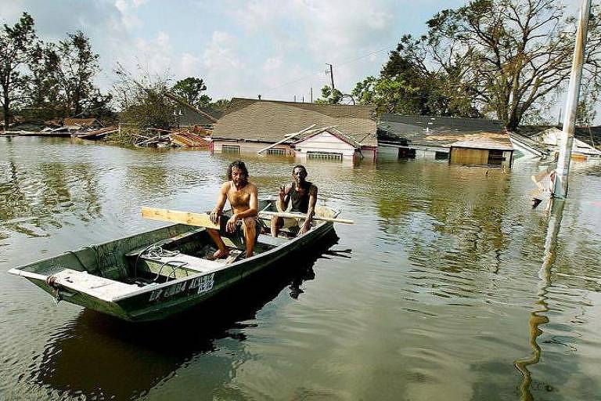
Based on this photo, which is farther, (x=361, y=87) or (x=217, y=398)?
(x=361, y=87)

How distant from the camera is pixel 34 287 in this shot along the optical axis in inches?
256

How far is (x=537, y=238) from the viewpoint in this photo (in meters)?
10.6

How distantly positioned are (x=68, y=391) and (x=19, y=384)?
1.71 feet

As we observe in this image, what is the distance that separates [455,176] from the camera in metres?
24.2

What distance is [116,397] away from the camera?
164 inches

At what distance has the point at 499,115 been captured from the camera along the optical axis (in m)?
42.5

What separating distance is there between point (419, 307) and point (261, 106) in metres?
35.1

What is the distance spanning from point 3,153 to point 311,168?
789 inches

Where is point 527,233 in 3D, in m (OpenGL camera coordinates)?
(5.95, -0.87, -11.06)

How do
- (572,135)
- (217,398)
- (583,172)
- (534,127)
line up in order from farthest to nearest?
(534,127)
(583,172)
(572,135)
(217,398)

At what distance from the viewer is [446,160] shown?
3584 cm

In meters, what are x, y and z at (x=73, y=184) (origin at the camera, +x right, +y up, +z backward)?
(-8.70, 0.62, -16.23)

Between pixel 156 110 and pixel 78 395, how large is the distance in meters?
41.2

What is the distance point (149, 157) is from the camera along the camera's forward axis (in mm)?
28938

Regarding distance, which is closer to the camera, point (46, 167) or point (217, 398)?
point (217, 398)

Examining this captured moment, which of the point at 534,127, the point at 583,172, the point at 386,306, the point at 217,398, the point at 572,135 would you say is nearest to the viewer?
the point at 217,398

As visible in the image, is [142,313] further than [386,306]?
No

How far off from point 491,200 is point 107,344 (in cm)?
1483

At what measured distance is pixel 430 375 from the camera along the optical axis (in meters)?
4.75

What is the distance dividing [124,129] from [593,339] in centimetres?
4260

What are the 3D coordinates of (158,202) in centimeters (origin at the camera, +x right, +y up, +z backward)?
(-450, -6, -1341)

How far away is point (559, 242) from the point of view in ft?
33.8
